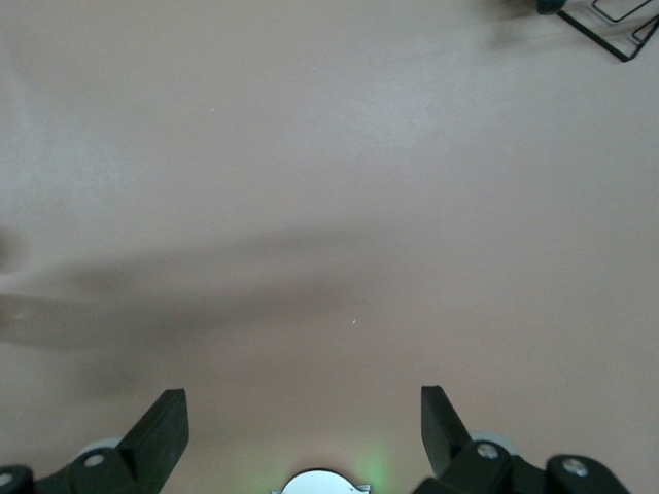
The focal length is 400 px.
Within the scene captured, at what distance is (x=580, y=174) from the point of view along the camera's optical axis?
1.951 feet

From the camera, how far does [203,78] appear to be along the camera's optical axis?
0.587 m

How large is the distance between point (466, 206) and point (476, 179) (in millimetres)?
42

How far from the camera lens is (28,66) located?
1.945ft

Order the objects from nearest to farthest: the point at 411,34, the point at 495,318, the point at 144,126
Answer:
the point at 411,34
the point at 144,126
the point at 495,318

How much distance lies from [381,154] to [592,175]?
31.9 cm

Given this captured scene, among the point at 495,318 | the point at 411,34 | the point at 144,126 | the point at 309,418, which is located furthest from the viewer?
the point at 309,418

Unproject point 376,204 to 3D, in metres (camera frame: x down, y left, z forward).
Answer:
(-0.069, -0.068, 0.617)

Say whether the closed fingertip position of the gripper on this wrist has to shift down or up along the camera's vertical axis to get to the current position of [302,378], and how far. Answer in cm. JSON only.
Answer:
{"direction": "down", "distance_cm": 16.3}

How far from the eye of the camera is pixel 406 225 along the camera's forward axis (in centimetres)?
62.2

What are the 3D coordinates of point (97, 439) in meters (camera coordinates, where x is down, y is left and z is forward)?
(0.353, 0.433, 0.728)

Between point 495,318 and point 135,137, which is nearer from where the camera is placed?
point 135,137

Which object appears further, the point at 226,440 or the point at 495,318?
the point at 226,440

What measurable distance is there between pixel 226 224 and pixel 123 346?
288mm

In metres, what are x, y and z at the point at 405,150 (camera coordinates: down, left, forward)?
(-0.147, -0.110, 0.598)

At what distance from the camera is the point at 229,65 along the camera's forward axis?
0.582 metres

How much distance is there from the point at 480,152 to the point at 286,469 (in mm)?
642

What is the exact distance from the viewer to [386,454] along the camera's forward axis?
0.711m

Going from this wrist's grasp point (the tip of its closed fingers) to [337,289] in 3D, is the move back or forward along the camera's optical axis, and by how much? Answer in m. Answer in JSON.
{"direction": "forward", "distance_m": 0.485}

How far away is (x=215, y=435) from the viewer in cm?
71.6

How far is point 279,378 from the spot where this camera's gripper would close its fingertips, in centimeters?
55.4

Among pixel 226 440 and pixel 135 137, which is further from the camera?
pixel 226 440

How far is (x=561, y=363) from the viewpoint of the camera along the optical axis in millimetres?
661

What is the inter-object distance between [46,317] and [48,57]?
420 millimetres

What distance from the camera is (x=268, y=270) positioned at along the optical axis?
64.6 cm

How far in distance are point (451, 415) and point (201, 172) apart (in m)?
0.573

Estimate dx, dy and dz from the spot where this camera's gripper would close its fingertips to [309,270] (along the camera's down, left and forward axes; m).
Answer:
(-0.025, 0.026, 0.479)
